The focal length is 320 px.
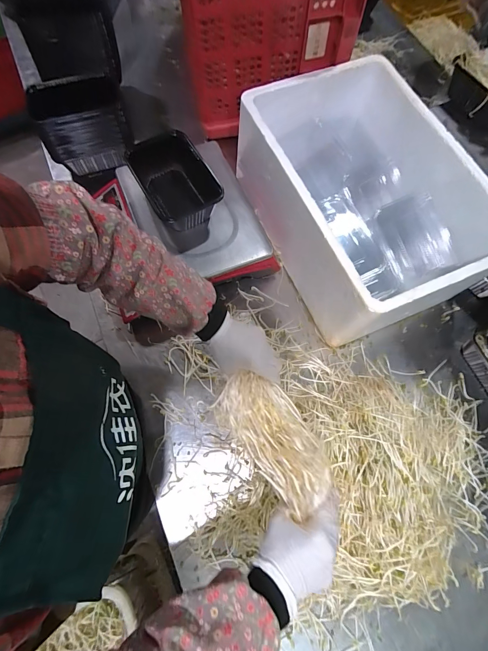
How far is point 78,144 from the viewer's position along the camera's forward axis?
2.126 ft

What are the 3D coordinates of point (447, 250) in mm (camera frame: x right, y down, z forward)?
(380, -142, 627)

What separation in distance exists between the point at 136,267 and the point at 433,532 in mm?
581

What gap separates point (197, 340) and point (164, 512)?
1.004ft

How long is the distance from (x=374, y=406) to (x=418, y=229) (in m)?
0.358

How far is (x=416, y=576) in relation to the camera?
0.488 meters

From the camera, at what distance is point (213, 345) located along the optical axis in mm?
467

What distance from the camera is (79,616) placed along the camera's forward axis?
67.1 cm

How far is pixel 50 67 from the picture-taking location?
0.665m

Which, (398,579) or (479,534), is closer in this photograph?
(398,579)

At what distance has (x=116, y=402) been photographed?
38.7cm

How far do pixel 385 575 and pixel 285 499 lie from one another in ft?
0.717

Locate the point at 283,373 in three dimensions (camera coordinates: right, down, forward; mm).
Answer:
(74, 92, 626)

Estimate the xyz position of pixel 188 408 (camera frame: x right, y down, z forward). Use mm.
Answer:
(-106, 154, 591)

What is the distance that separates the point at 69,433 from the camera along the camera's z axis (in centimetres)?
27.4

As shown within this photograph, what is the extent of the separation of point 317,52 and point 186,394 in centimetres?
74.4

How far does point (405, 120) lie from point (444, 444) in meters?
0.614

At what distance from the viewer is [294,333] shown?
2.167 feet

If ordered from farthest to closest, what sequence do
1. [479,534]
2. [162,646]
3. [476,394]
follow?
[476,394]
[479,534]
[162,646]

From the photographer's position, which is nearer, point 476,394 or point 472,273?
point 472,273

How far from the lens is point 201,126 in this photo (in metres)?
0.785

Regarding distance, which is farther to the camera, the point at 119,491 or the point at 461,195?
the point at 461,195

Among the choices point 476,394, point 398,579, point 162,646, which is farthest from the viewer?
point 476,394
